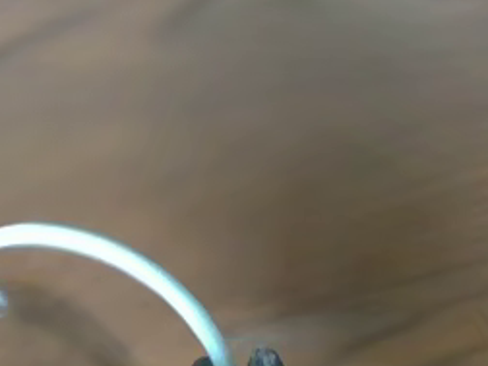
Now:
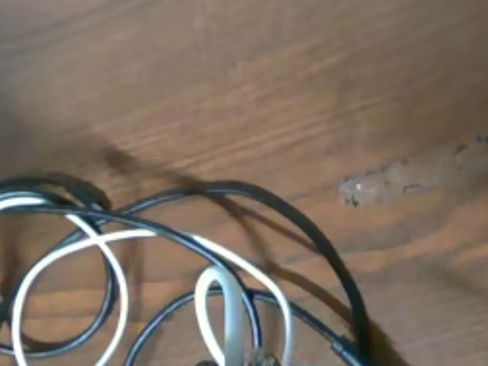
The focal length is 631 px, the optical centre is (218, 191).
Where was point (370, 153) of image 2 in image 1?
[259, 308]
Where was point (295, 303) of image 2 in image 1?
out of view
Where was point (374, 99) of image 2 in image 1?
[266, 257]
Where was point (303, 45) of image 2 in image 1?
[205, 194]
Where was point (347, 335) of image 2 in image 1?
out of view
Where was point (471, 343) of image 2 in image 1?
out of view
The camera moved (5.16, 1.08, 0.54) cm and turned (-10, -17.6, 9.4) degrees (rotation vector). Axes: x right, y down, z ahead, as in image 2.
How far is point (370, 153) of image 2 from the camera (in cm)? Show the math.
In image 1: (259, 308)
Lens distortion: small
Without the rotation = (259, 308) rotated by (10, 17.6, -9.4) degrees = (472, 175)
Disparity in x = 472 - 370 = 102 px
Pixels from centre = 472 - 218 = 254 px
Depth = (focal length × move right - pixels from centre × move ahead) / disparity = (631 × 5.16 - 254 × 0.54) / 102 = (3255.96 - 137.16) / 102 = 3118.8 / 102 = 30.6 cm
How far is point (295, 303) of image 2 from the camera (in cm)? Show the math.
In image 1: out of view, so can't triangulate
Estimated depth ≈ 30.1 cm
